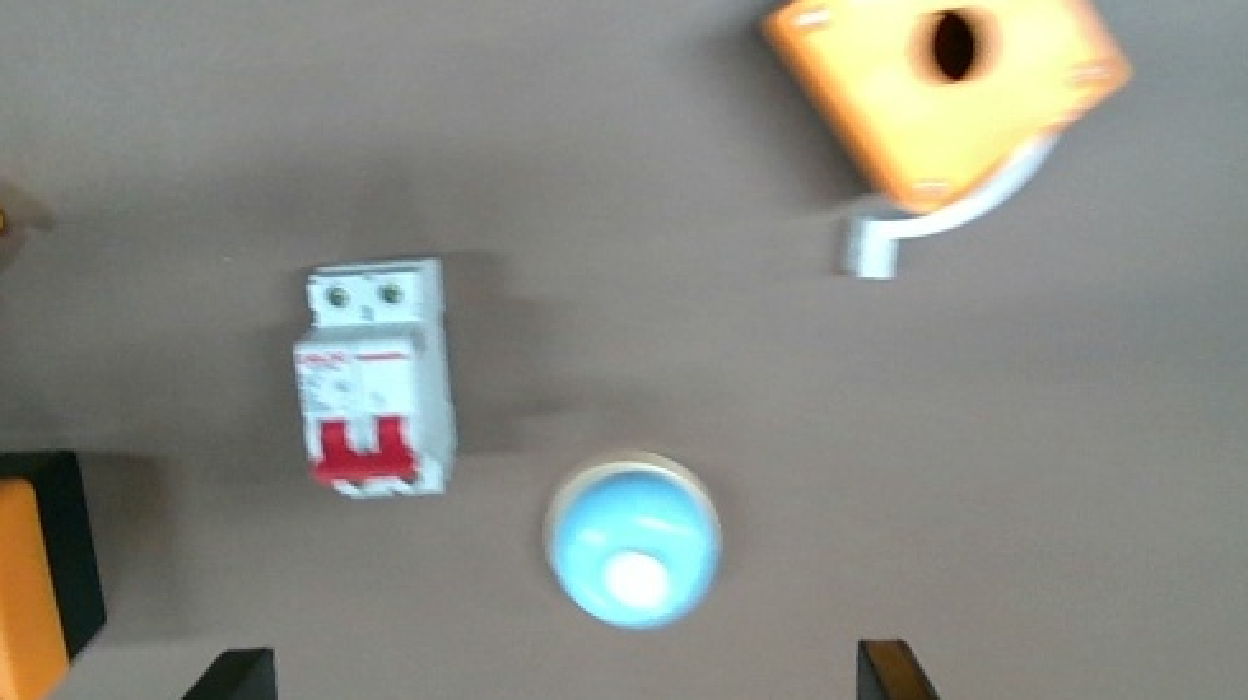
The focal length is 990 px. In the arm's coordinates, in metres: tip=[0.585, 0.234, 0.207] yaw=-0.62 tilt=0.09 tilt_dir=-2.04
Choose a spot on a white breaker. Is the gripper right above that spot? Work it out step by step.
White breaker: pixel (375, 378)
Where the gripper would land: (590, 348)
Error right in the image: about -0.065 m
Error up in the image: about 0.008 m (measured parallel to the ground, though from here the point appears below the landing spot)
Image right, in the arm's axes = (cos(yaw), sin(yaw)) = (cos(-0.62), sin(-0.62)) = (0.814, -0.581)
Image up, in the arm's axes = (-sin(yaw), cos(yaw)) = (0.581, 0.814)
Move = error right * image right + error up * image up = -0.065 * (0.814, -0.581) + 0.008 * (0.581, 0.814) = (-0.048, 0.044) m
New position = tip + move = (0.585, 0.234) + (-0.048, 0.044) = (0.537, 0.278) m
Length of the move = sqrt((-0.048)^2 + 0.044^2) = 0.065 m
Lined up (within 0.02 m)? 0.065 >= 0.02, so no
